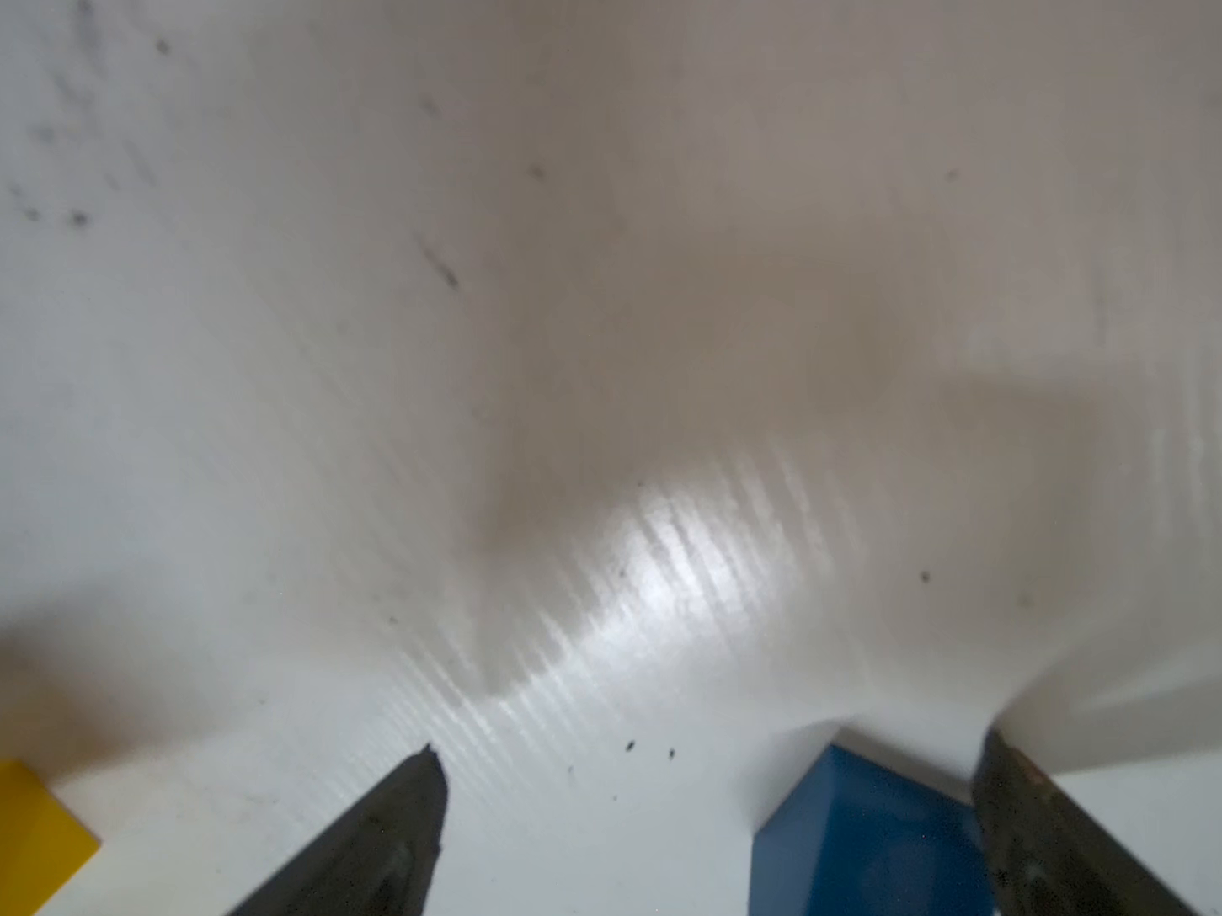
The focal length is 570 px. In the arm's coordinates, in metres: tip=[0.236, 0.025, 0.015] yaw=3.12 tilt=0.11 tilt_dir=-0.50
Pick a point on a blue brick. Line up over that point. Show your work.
Blue brick: pixel (867, 863)
Spot straight below the gripper: (703, 736)
Offset right in the image ≈ 0.028 m
Offset up in the image ≈ -0.005 m
Image right, in the arm's axes = (cos(yaw), sin(yaw)) = (cos(3.12), sin(3.12)) = (-1.000, 0.022)
Image up, in the arm's axes = (-sin(yaw), cos(yaw)) = (-0.022, -1.000)
Move = offset right · image right + offset up · image up = 0.028 · (-1.000, 0.022) + (-0.005) · (-0.022, -1.000) = (-0.028, 0.006) m
Target = tip + move = (0.236, 0.025) + (-0.028, 0.006) = (0.208, 0.031) m
Distance to move = √((-0.028)² + 0.006²) = 0.029 m
Already lined up (within 0.02 m)? 0.029 ≥ 0.02, so no
